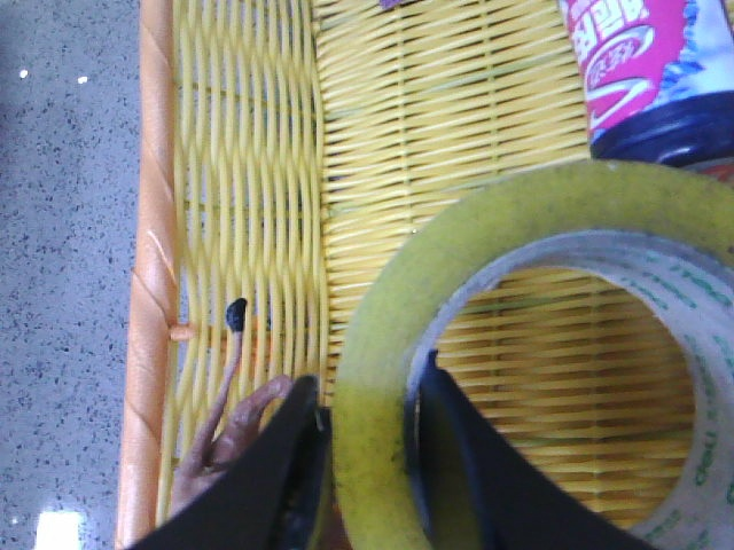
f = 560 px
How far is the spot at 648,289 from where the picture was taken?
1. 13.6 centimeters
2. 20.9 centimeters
1
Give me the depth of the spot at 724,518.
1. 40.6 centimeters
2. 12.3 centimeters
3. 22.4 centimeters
2
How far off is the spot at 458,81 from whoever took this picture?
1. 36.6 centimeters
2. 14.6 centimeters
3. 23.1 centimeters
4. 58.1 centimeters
3
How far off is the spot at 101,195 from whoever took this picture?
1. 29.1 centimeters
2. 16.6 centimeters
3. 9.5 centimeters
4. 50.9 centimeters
1
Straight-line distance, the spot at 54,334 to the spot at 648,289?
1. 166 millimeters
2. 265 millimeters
2
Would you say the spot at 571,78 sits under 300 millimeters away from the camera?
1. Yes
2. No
1
